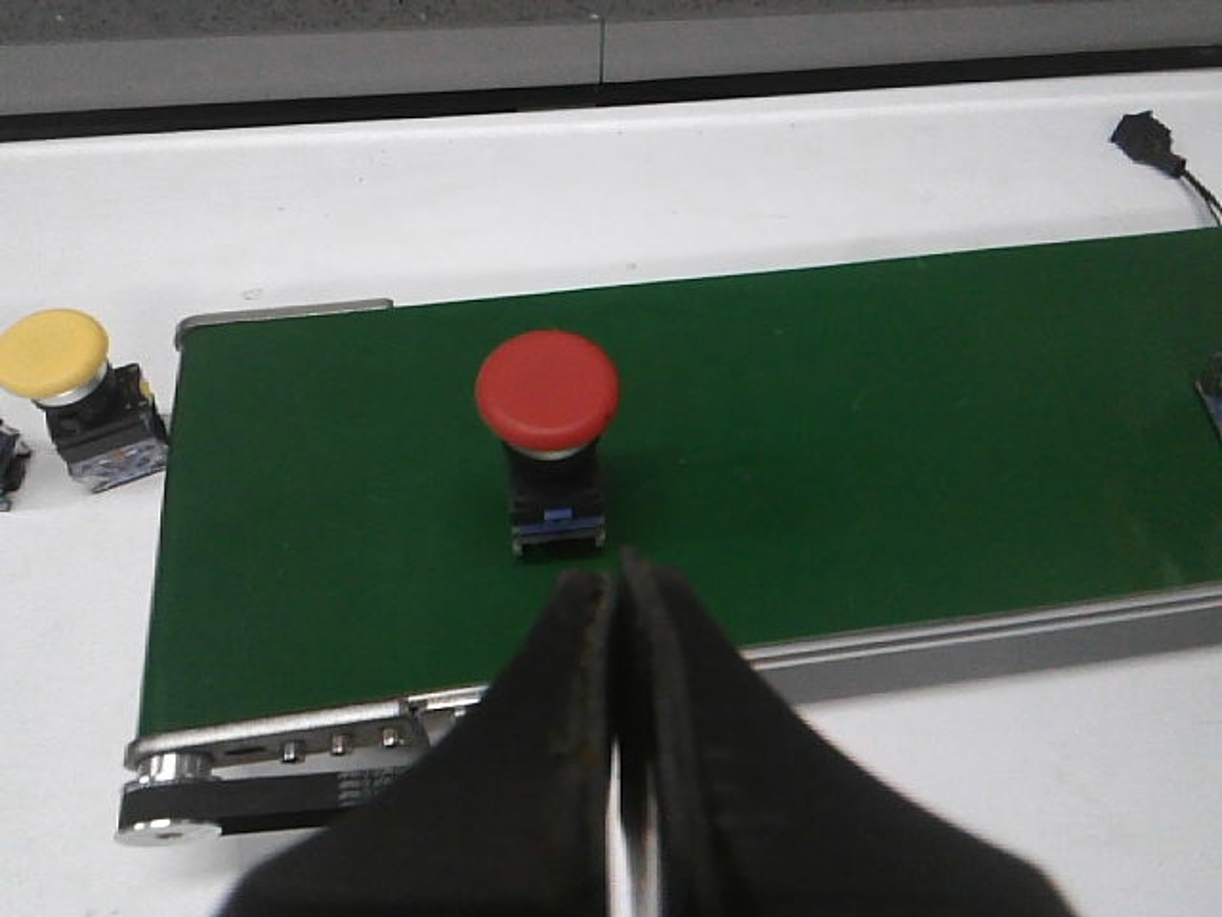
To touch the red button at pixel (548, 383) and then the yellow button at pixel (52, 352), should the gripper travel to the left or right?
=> left
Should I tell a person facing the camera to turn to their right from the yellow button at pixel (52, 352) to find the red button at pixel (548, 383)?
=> no
